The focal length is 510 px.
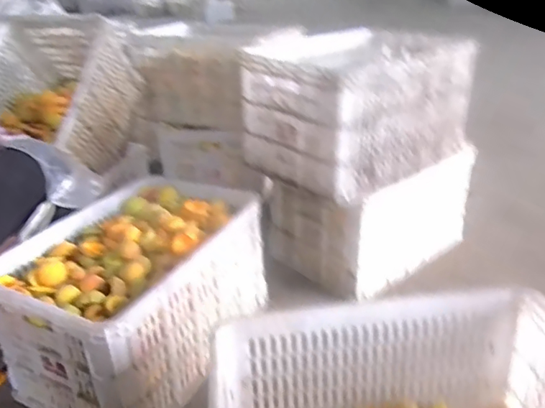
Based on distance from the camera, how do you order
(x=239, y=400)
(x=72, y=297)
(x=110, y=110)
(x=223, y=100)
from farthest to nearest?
(x=223, y=100) > (x=110, y=110) > (x=72, y=297) > (x=239, y=400)

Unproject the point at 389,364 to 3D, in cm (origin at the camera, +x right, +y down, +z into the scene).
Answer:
(18.4, 25.3, 80.8)

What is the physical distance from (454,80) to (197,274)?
70.9 cm

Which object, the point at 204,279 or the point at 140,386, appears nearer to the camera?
the point at 140,386

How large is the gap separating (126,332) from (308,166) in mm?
497

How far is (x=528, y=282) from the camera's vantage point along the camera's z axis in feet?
5.973

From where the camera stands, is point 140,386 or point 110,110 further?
point 110,110

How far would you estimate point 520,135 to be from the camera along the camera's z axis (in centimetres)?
197.1

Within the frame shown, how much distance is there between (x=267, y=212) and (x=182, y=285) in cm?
32.8

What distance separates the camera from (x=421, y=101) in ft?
3.576

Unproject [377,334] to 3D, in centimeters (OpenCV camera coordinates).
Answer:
(16.4, 20.3, 79.8)

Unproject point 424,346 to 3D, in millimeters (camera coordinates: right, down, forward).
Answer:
(241, 226, 812)

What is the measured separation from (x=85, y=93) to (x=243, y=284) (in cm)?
62.4

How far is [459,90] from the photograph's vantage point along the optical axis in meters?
1.165

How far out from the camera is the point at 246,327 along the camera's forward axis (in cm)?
75.5

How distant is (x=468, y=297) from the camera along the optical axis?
2.689ft

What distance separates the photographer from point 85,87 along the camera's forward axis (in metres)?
1.296

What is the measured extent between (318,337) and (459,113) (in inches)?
26.23

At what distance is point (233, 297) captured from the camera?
3.437 ft

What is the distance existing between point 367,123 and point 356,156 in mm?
69

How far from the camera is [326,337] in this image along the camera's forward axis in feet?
2.595

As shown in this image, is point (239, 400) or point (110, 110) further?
point (110, 110)

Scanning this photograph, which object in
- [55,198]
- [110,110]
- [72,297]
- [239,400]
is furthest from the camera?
[110,110]
